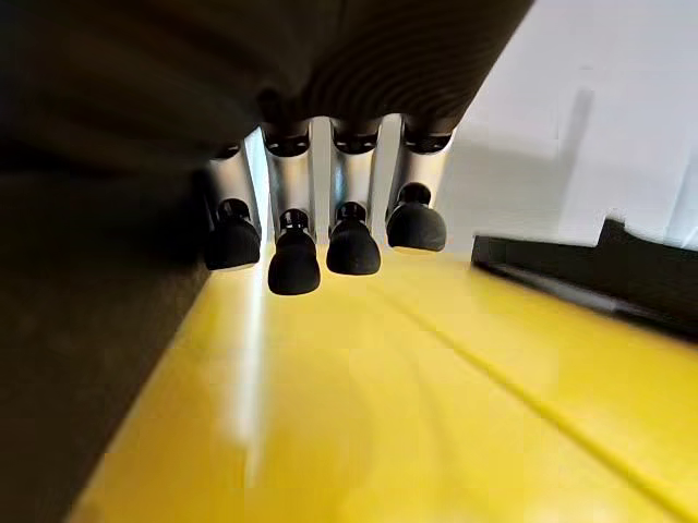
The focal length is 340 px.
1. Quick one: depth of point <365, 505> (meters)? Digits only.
0.084
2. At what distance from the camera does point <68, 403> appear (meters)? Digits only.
0.063
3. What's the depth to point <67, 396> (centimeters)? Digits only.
6.3
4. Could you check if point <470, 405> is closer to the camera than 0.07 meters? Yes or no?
No.
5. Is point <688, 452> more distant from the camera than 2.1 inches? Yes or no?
Yes.
